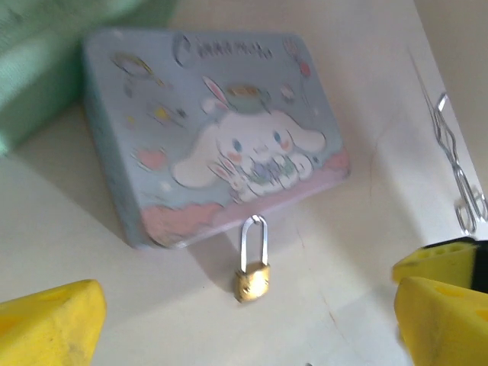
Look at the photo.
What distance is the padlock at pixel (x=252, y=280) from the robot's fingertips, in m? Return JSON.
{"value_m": 0.15}
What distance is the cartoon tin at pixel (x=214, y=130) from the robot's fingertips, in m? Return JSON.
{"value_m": 0.12}
